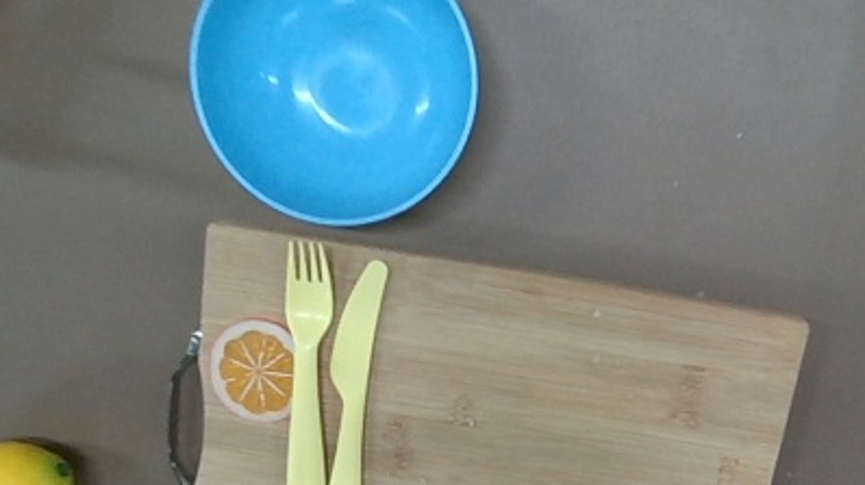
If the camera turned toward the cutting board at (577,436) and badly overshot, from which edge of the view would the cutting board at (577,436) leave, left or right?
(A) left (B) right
(A) left
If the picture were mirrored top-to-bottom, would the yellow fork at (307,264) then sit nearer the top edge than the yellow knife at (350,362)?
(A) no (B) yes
(A) no
